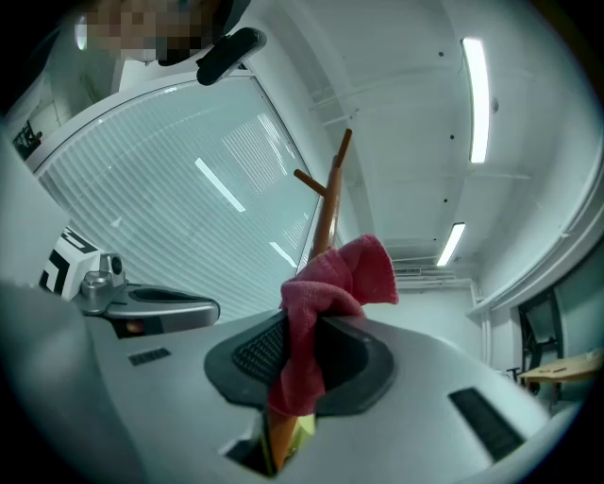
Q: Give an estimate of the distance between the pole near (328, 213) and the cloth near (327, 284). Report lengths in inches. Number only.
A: 6.0
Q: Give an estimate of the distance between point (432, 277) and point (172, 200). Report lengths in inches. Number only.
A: 163.9
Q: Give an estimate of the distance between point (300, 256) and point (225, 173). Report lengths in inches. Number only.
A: 24.7
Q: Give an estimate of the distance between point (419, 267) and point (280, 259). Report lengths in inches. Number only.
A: 134.8
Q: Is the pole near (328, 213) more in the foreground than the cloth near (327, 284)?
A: No.
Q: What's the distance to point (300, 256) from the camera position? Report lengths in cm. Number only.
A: 90.9
